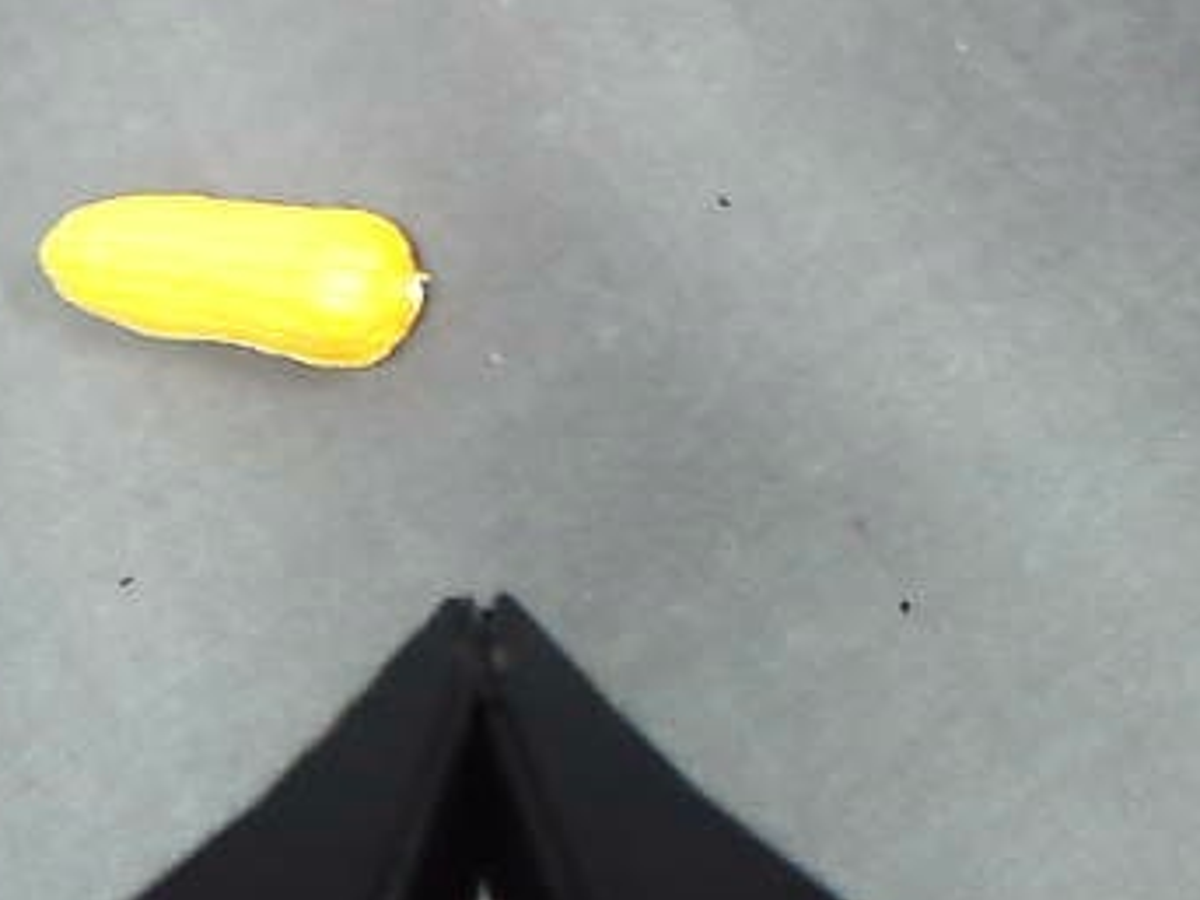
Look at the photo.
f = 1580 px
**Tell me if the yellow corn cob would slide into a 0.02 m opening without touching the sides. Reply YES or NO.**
NO

